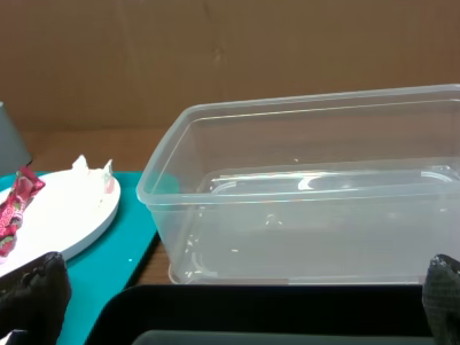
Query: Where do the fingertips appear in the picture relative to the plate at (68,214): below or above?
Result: below
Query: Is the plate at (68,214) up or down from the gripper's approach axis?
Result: down
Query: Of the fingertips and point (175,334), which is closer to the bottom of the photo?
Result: point (175,334)
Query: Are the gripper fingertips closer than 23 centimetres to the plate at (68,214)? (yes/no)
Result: no
